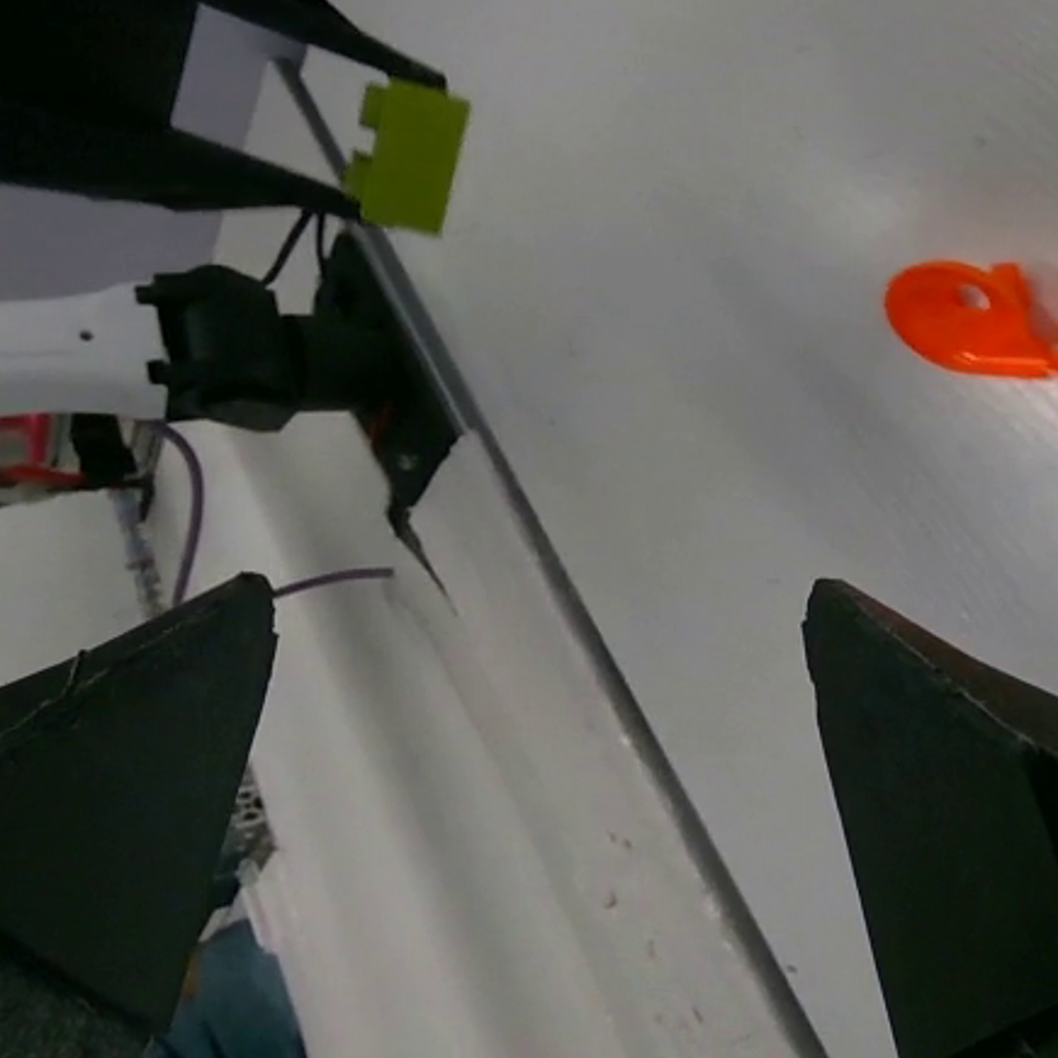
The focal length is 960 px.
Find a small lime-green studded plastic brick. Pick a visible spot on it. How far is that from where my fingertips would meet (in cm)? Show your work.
Where the fingertips would meet: at (537, 595), depth: about 14.9 cm
Small lime-green studded plastic brick: at (402, 183), depth: about 22.0 cm
Forward = object depth - fingertip depth = 22.0 - 14.9 = 7.1 cm
Right of the fingertips: about -3.4 cm
Down from the fingertips: about -8.6 cm
Straight-line distance = sqrt(forward^2 + right^2 + down^2) = sqrt(7.1^2 + (-3.4)^2 + (-8.6)^2) = 11.7 cm
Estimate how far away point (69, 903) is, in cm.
8.9
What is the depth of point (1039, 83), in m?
0.295
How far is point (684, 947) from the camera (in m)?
0.438
